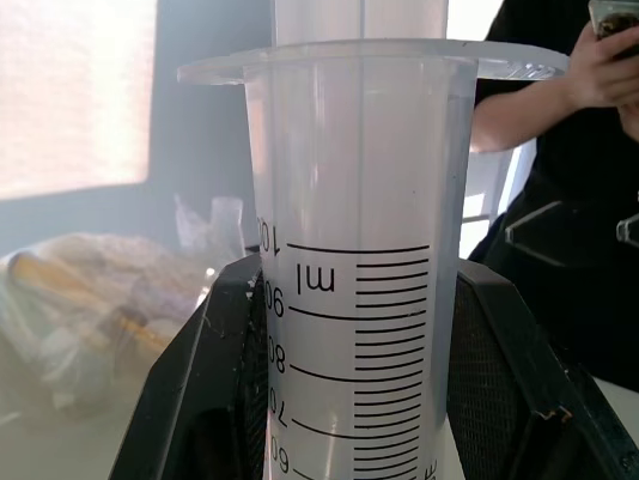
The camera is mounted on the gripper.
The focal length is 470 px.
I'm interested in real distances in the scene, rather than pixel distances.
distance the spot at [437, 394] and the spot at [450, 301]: 18 mm
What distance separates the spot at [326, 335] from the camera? 78 mm
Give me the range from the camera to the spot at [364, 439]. 82 mm
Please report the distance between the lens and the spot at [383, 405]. 81 mm
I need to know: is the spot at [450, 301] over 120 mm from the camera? No
